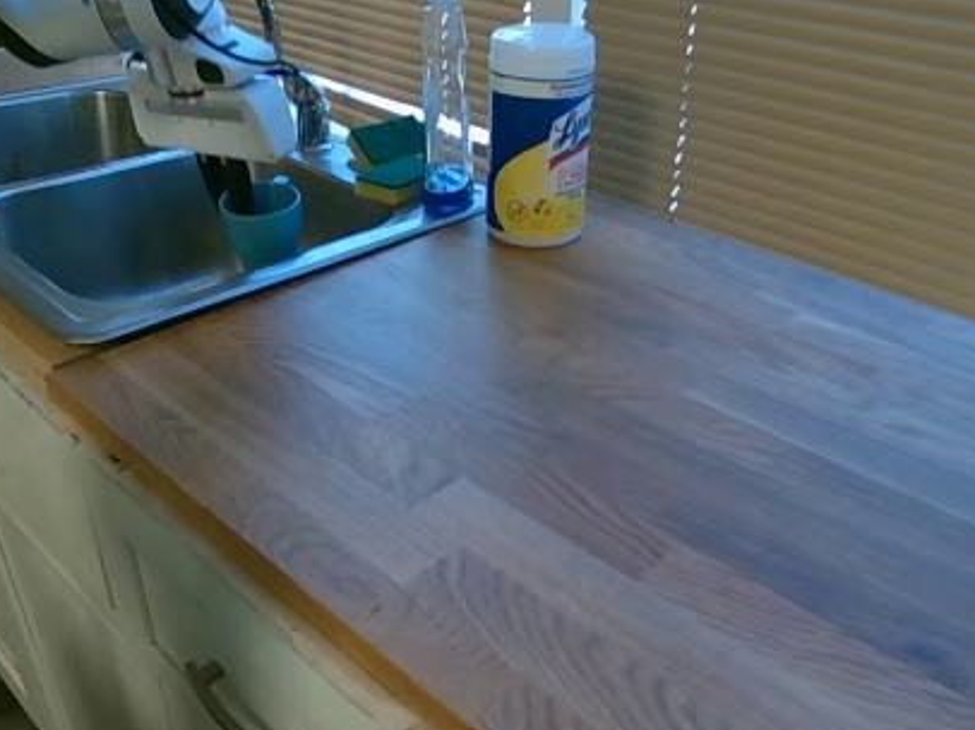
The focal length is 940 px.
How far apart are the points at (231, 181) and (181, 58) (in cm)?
13.8
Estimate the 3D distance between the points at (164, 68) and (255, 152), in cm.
11.1
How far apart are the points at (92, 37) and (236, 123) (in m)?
0.159
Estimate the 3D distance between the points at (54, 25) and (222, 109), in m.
0.175
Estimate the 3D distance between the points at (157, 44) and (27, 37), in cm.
10.3
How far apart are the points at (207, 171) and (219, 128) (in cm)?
7.1
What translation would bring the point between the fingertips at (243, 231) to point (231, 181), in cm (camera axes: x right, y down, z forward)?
0.0, -4.3, -5.5
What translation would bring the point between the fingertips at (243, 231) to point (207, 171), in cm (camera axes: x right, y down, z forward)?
-2.8, -5.6, -4.1
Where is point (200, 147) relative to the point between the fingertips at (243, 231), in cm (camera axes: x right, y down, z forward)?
-2.8, -7.5, -6.7
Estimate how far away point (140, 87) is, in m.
0.960
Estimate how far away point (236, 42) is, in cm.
89.5
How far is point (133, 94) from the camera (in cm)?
97.3
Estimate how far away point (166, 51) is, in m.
0.874
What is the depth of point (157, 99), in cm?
96.1
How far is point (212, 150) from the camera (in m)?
0.952
